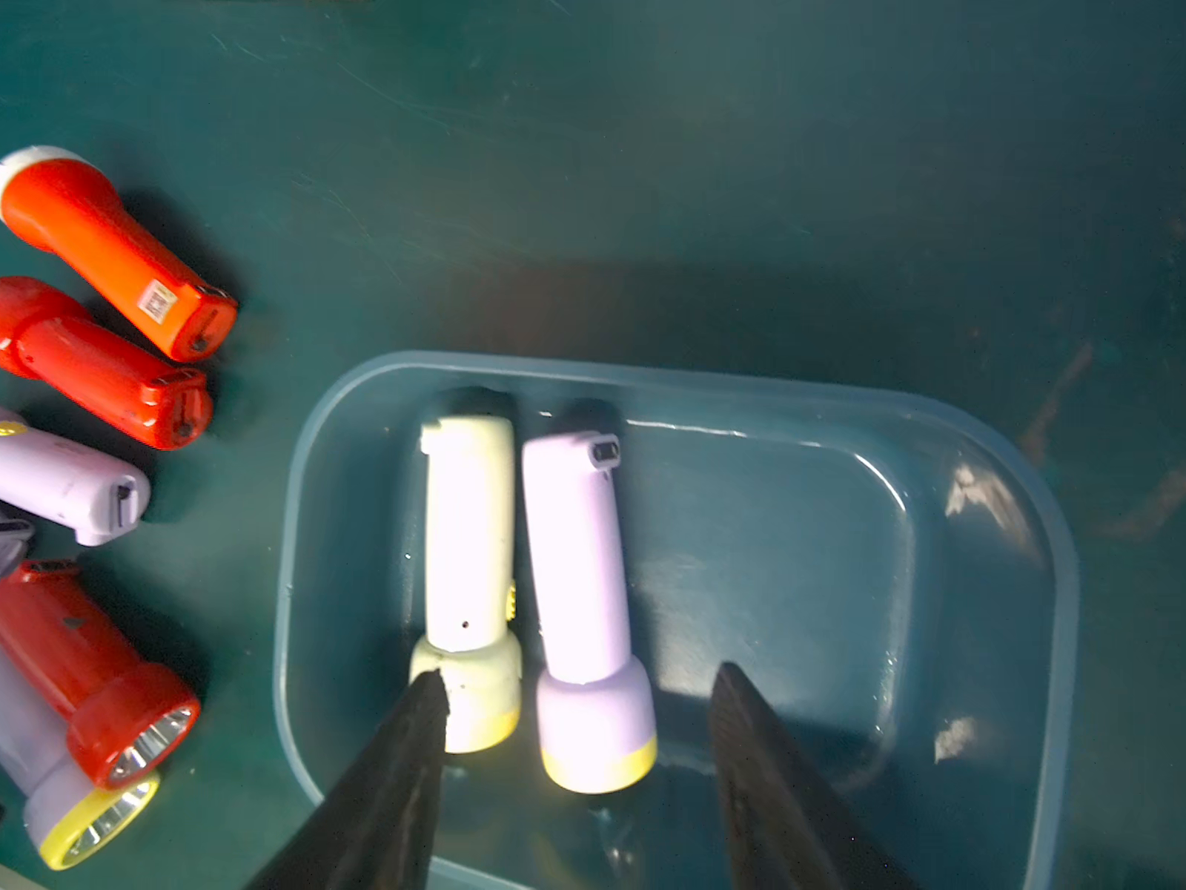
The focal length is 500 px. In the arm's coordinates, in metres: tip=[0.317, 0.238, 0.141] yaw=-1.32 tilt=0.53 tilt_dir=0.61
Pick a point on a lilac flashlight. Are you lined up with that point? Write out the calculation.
Lilac flashlight: pixel (577, 554)
Where the gripper would land: (618, 574)
Gap right in the picture ~ -0.014 m
Gap up in the picture ~ 0.009 m
Picture right, in the arm's axes = (cos(yaw), sin(yaw)) = (cos(-1.32), sin(-1.32)) = (0.248, -0.969)
Picture up, in the arm's axes = (-sin(yaw), cos(yaw)) = (0.969, 0.248)
Move = gap right * picture right + gap up * picture up = -0.014 * (0.248, -0.969) + 0.009 * (0.969, 0.248) = (0.005, 0.016) m
Target = tip + move = (0.317, 0.238) + (0.005, 0.016) = (0.322, 0.254) m
Distance to move = sqrt(0.005**2 + 0.016**2) = 0.017 m
Lined up (within 0.02 m)? 0.017 < 0.02, so yes
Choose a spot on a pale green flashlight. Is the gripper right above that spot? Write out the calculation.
Pale green flashlight: pixel (473, 539)
Where the gripper would land: (618, 574)
Gap right in the picture ~ -0.058 m
Gap up in the picture ~ 0.012 m
Picture right, in the arm's axes = (cos(yaw), sin(yaw)) = (cos(-1.32), sin(-1.32)) = (0.248, -0.969)
Picture up, in the arm's axes = (-sin(yaw), cos(yaw)) = (0.969, 0.248)
Move = gap right * picture right + gap up * picture up = -0.058 * (0.248, -0.969) + 0.012 * (0.969, 0.248) = (-0.003, 0.059) m
Target = tip + move = (0.317, 0.238) + (-0.003, 0.059) = (0.314, 0.297) m
Distance to move = sqrt((-0.003)**2 + 0.059**2) = 0.059 m
Lined up (within 0.02 m)? 0.059 >= 0.02, so no
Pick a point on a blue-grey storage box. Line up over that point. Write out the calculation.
Blue-grey storage box: pixel (1055, 539)
Where the gripper would land: (618, 574)
Gap right in the picture ~ 0.121 m
Gap up in the picture ~ 0.024 m
Picture right, in the arm's axes = (cos(yaw), sin(yaw)) = (cos(-1.32), sin(-1.32)) = (0.248, -0.969)
Picture up, in the arm's axes = (-sin(yaw), cos(yaw)) = (0.969, 0.248)
Move = gap right * picture right + gap up * picture up = 0.121 * (0.248, -0.969) + 0.024 * (0.969, 0.248) = (0.053, -0.111) m
Target = tip + move = (0.317, 0.238) + (0.053, -0.111) = (0.370, 0.127) m
Distance to move = sqrt(0.053**2 + (-0.111)**2) = 0.123 m
Lined up before moving (within 0.02 m)? 0.123 >= 0.02, so no
